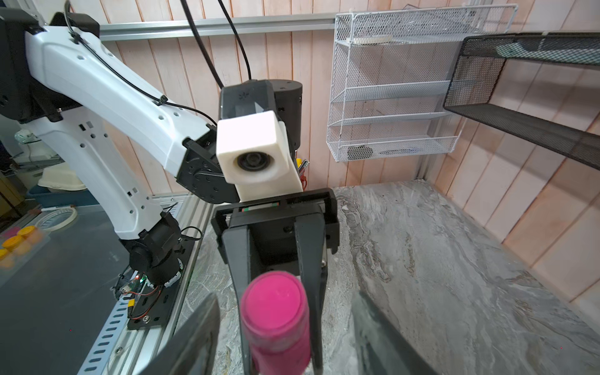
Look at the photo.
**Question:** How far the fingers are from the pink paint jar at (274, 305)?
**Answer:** My estimate: 9 mm.

